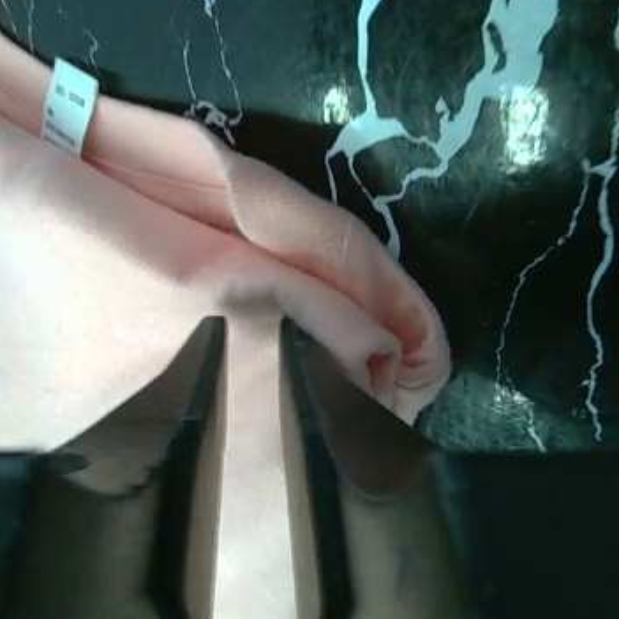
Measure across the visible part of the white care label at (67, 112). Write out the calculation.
Actual size: about 2.2 cm
Edges: (59, 145), (78, 69)
Size in pixels = sqrt((78 - 59)^2 + (145 - 69)^2) = 78 px
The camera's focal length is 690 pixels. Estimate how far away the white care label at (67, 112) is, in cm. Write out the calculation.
Depth = focal length * actual size / size in pixels = 690 * 2.2 / 78 = 19.5 cm
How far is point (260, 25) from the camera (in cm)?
14.3
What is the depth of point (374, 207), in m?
0.14
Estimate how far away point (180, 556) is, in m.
0.06
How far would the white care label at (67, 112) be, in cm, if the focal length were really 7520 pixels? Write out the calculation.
Depth = focal length * actual size / size in pixels = 7520 * 2.2 / 78 = 212.1 cm
